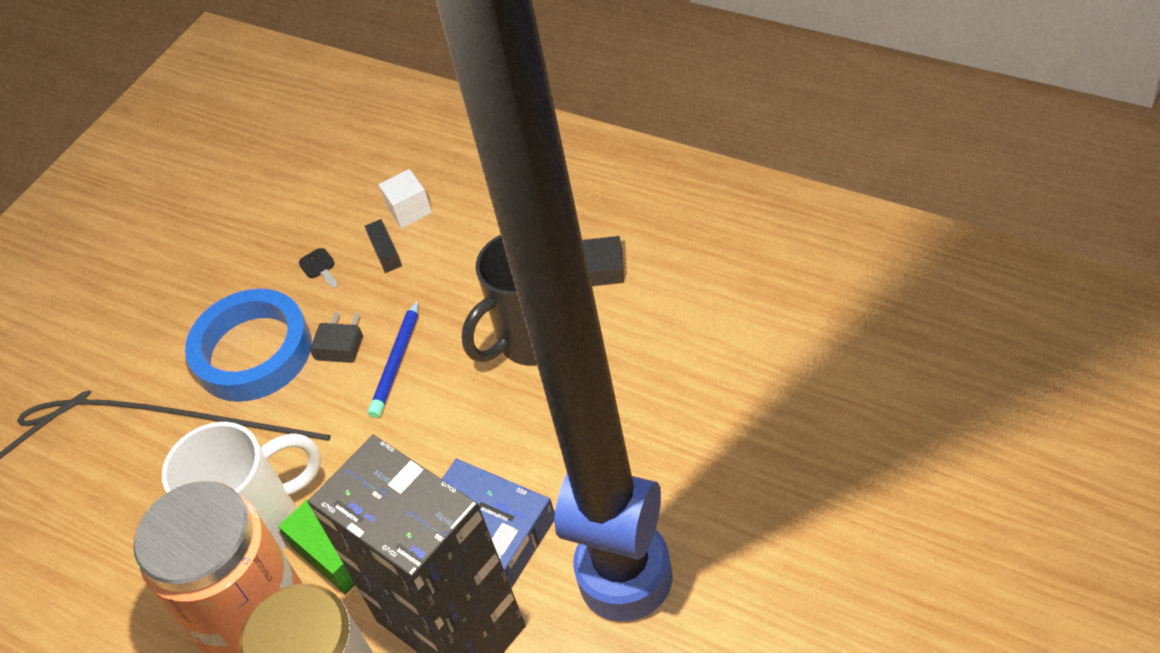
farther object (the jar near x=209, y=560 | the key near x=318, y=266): the key
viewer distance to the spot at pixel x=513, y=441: 1085 millimeters
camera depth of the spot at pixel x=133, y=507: 1099 millimeters
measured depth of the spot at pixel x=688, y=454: 1053 millimeters
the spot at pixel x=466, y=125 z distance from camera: 1324 millimeters
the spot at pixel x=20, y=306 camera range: 1260 millimeters
